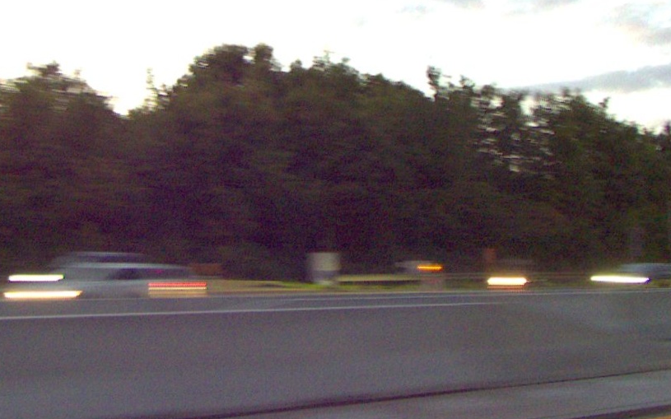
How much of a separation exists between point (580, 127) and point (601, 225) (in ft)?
28.9

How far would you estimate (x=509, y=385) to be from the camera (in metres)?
8.75

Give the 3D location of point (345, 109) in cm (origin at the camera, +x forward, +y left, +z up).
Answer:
(4667, -39, 541)

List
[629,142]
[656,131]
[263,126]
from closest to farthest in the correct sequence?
[263,126], [629,142], [656,131]

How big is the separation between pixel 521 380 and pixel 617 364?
1.72 metres

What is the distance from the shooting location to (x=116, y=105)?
47.1 metres

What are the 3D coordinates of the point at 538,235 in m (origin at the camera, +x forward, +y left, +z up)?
(55.99, -12.81, -1.65)

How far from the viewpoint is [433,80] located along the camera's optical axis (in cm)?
5627

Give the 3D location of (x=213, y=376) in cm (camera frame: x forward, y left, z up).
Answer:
(657, 100, -132)

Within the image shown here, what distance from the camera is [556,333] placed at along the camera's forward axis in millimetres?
9605

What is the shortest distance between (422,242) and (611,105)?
30607 mm

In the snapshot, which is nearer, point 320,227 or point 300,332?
point 300,332

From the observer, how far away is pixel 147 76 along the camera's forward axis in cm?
4831

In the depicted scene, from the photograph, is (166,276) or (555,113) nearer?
(166,276)

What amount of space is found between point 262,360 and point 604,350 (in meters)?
4.83

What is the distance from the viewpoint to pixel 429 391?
796 cm

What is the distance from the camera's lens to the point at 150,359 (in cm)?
626

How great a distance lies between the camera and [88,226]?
37085 mm

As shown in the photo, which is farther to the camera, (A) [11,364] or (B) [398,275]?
(B) [398,275]

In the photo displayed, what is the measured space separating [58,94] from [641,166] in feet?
158

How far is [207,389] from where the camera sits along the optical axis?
21.2ft

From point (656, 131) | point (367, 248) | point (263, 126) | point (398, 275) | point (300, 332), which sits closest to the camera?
point (300, 332)

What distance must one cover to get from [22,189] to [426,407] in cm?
3153
